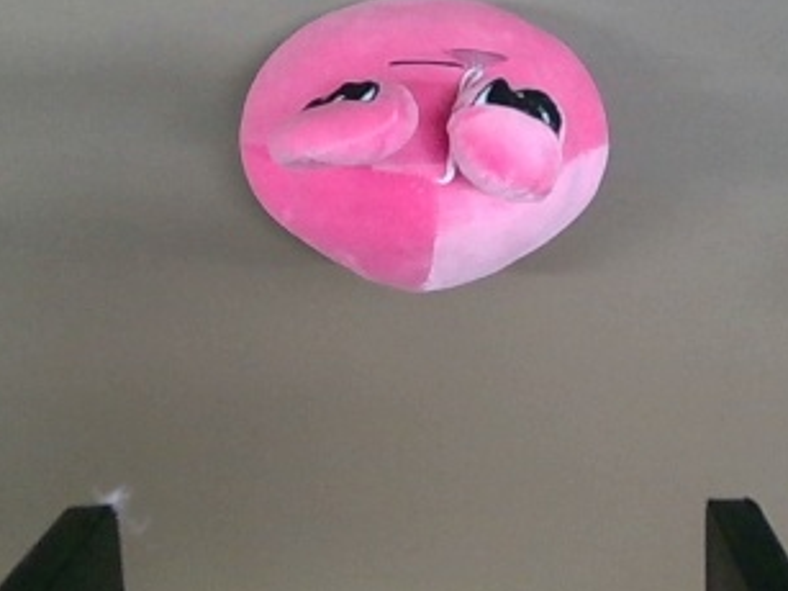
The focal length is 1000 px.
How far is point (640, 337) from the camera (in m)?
0.615
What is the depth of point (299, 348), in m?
0.621
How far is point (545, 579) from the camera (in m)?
0.652
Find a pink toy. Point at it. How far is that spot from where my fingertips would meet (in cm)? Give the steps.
Where the fingertips would meet: pixel (415, 520), depth ≈ 16.4 cm
Pink toy: pixel (419, 129), depth ≈ 42.4 cm
Forward = object depth − fingertip depth = 42.4 − 16.4 = 26.0 cm
Right of the fingertips ≈ -1.5 cm
Down from the fingertips ≈ -7.2 cm
Distance = √(forward² + right² + down²) = √(26.0² + (-1.5)² + (-7.2)²) = 27.0 cm
